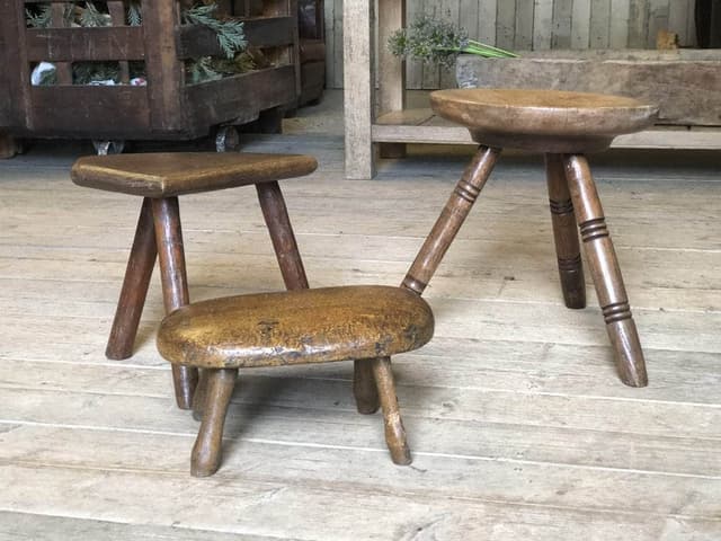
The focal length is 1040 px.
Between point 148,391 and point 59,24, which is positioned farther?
point 59,24

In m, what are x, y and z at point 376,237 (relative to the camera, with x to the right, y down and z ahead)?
(0.04, -0.08, 2.60)

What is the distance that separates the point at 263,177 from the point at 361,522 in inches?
24.2

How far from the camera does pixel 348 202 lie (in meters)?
3.03

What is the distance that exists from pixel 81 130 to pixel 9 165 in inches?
16.2

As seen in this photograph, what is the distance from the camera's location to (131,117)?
3393 mm

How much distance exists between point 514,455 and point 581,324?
1.98ft

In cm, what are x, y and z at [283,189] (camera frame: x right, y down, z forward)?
(-24, -25, 325)

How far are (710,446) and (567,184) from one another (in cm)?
60

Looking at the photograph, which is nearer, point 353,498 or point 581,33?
point 353,498

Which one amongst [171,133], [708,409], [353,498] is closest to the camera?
[353,498]

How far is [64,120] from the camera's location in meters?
3.45

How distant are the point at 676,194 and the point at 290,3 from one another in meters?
1.93

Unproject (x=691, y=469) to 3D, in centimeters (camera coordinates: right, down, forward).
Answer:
(42, 25, 133)

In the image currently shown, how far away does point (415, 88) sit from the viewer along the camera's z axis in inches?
244

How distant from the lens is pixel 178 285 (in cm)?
153

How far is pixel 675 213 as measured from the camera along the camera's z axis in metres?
2.83

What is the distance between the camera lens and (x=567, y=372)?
1681mm

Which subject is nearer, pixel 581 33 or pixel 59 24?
pixel 59 24

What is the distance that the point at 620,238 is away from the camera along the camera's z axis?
2570 millimetres

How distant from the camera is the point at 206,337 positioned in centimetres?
126

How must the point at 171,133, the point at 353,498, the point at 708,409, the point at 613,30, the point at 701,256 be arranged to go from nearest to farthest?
the point at 353,498, the point at 708,409, the point at 701,256, the point at 171,133, the point at 613,30

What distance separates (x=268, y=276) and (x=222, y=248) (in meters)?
0.30
